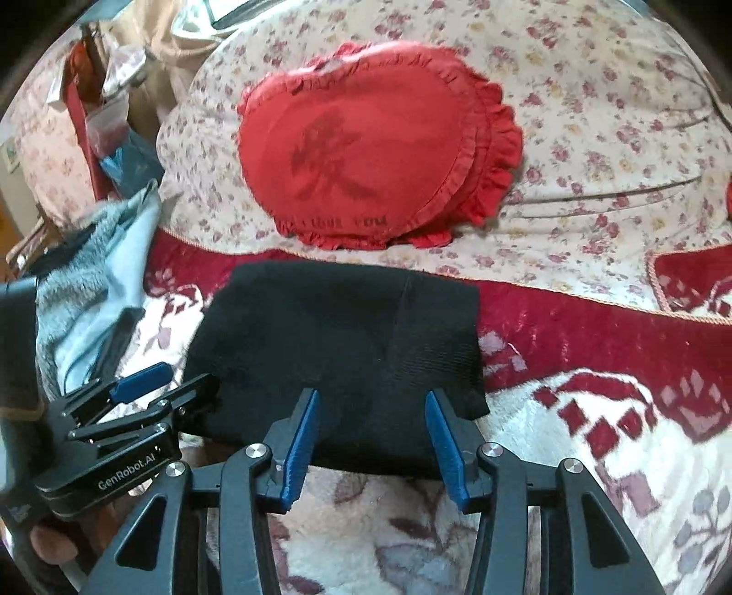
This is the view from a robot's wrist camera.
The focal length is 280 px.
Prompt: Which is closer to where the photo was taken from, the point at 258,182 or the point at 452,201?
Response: The point at 452,201.

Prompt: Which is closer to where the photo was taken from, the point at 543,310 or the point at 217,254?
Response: The point at 543,310.

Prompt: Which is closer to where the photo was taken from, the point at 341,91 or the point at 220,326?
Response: The point at 220,326.

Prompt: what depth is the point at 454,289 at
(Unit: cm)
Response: 18.3 centimeters.

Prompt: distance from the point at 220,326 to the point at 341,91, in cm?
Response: 30.0 centimeters.

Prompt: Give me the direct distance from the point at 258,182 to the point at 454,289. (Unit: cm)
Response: 35.7 centimeters.

